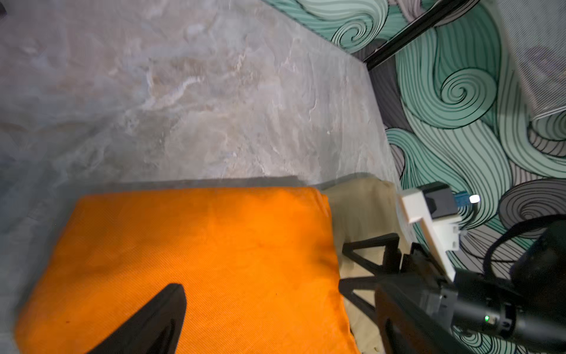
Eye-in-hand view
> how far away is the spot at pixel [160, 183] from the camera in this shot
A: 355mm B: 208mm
B
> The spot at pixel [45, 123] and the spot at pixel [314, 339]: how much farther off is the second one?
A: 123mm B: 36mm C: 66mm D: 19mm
C
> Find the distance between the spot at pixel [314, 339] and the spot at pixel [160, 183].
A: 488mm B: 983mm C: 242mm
C
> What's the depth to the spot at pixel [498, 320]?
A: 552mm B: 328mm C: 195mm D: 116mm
C
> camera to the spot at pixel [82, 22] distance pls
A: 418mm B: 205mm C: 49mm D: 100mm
B
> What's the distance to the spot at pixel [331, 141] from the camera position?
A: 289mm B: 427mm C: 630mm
B
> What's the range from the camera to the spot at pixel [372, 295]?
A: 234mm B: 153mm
A
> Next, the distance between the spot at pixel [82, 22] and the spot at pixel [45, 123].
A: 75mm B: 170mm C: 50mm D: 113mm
D
